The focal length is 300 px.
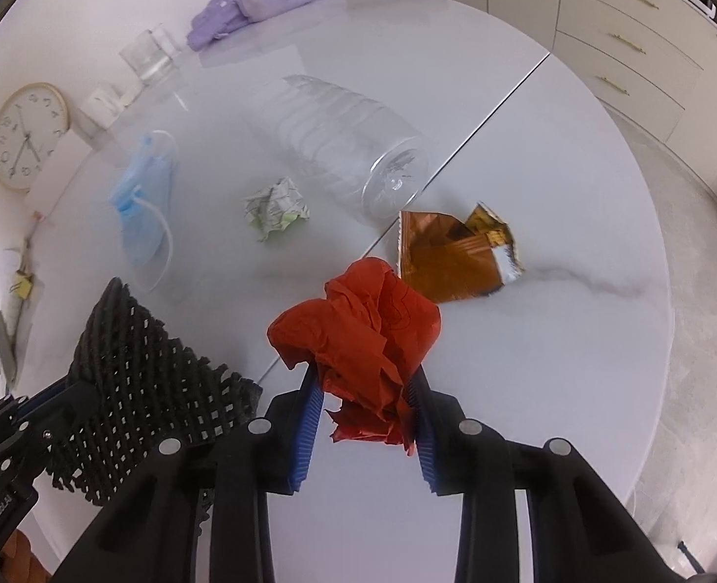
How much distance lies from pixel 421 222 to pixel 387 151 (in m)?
0.043

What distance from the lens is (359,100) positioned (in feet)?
0.466

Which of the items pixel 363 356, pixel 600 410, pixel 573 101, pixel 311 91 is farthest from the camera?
pixel 573 101

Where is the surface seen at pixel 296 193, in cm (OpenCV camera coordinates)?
(-4.0, -6.3, 18.7)

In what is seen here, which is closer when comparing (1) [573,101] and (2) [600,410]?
(2) [600,410]

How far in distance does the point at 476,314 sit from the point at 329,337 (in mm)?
89

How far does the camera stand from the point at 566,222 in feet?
0.509

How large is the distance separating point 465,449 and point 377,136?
13.3 centimetres

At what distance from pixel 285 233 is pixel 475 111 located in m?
0.176

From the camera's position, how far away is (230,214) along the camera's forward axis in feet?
0.696

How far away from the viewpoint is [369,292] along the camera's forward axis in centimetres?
11.8

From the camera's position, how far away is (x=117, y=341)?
109 mm

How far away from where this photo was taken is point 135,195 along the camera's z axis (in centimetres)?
18.8

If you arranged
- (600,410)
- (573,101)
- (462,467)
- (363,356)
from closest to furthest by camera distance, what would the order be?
(462,467)
(363,356)
(600,410)
(573,101)

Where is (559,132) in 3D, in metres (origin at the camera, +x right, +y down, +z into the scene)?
(0.159, -0.127, 0.177)

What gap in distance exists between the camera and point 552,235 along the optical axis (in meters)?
0.155

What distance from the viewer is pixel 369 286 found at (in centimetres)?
12.0

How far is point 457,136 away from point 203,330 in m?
0.225

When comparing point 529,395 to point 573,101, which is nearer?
point 529,395

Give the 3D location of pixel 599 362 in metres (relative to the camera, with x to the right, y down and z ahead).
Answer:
(0.135, 0.039, 0.126)

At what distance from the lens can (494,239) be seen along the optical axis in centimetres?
14.0

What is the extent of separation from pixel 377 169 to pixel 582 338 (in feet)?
0.465

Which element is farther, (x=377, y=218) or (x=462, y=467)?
(x=377, y=218)
